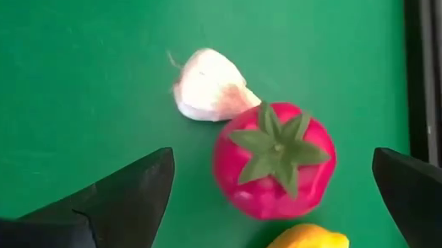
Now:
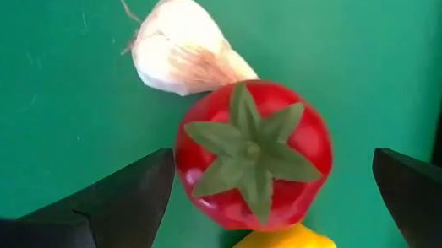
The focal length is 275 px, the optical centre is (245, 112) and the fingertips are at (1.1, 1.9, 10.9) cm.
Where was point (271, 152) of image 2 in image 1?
[292, 148]
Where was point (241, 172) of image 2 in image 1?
[271, 164]
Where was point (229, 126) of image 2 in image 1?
[260, 132]
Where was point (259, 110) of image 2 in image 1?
[280, 119]
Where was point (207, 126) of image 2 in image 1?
[243, 133]
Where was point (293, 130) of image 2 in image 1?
[305, 130]
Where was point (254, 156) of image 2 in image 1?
[280, 152]
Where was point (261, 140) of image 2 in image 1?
[283, 140]
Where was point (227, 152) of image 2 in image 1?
[261, 150]
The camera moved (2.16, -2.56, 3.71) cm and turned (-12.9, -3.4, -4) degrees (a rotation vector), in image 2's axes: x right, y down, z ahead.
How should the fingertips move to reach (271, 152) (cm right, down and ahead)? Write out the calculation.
In image 1: (292, 148)
Lens distortion: small
Corrected for the turn = (292, 148) rotated by (12.9, 3.4, 4) degrees = (308, 90)
Disparity in y = 90 − 152 = -62 px
Pixels from centre = 90 − 112 = -22 px
Depth = (focal length × move down − pixels from centre × move ahead) ÷ disparity = (275 × (-2.56) − (-22) × 3.71) ÷ (-62) = (-704 − (-81.62)) ÷ (-62) = -622.38 ÷ (-62) = 10.0 cm
Right of the camera = (x − centre x) × depth ÷ focal length = (271 − 245) × 10.0 ÷ 275 = 0.9 cm
Down from the camera = (y − centre y) × depth ÷ focal length = (152 − 112) × 10.0 ÷ 275 = 1.5 cm
From the fingertips = (right, down, depth) − fingertips = (0.9, 1.5, 10.0) − (1.1, 1.9, 10.9) = (-0.2, -0.4, -0.9) cm
Between the fingers? yes
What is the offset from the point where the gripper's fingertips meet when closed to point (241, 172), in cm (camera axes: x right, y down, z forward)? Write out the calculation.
In image 1: (271, 164)
Lens distortion: small
Corrected for the turn = (271, 164) rotated by (12.9, 3.4, 4) degrees = (286, 104)
Disparity in y = 104 − 172 = -68 px
Pixels from centre = 104 − 112 = -8 px
Depth = (focal length × move down − pixels from centre × move ahead) ÷ disparity = (275 × (-2.56) − (-8) × 3.71) ÷ (-68) = (-704 − (-29.68)) ÷ (-68) = -674.32 ÷ (-68) = 9.9 cm
Right of the camera = (x − centre x) × depth ÷ focal length = (241 − 245) × 9.9 ÷ 275 = -0.1 cm
Down from the camera = (y − centre y) × depth ÷ focal length = (172 − 112) × 9.9 ÷ 275 = 2.2 cm
From the fingertips = (right, down, depth) − fingertips = (-0.1, 2.2, 9.9) − (1.1, 1.9, 10.9) = (-1.2, 0.3, -1.0) cm
Between the fingers? yes
